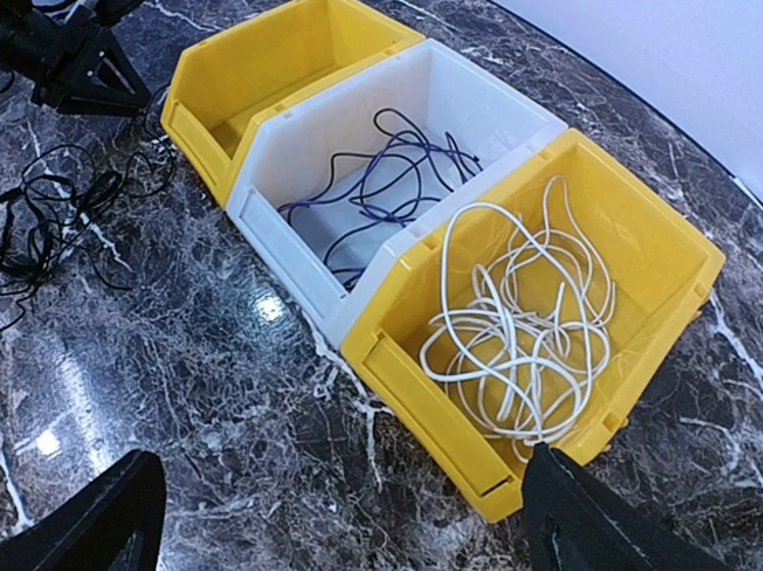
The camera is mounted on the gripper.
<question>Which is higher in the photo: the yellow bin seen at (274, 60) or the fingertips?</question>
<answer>The yellow bin seen at (274, 60).</answer>
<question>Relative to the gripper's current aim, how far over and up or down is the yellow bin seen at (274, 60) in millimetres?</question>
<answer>Left 59 millimetres and up 65 millimetres.</answer>
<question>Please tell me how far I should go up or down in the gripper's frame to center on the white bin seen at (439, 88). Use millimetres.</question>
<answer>Up 50 millimetres.</answer>
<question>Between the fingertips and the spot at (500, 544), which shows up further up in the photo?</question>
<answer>The fingertips.</answer>
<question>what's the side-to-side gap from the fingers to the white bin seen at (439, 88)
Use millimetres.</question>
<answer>Right 68 millimetres.</answer>
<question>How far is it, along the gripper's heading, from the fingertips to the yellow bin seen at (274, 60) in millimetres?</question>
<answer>344 millimetres.</answer>
